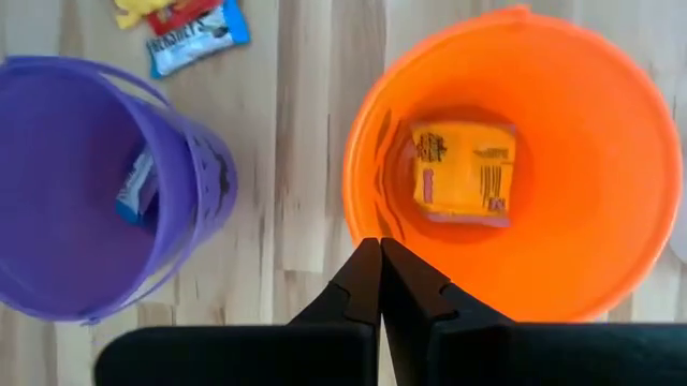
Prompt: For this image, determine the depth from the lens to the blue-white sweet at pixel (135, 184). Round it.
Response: 28 centimetres

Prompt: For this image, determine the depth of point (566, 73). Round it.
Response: 17 centimetres

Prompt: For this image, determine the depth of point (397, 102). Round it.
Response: 20 centimetres

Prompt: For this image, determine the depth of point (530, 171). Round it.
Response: 26 centimetres

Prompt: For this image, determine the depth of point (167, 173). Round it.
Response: 18 centimetres

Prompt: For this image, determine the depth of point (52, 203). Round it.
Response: 25 centimetres

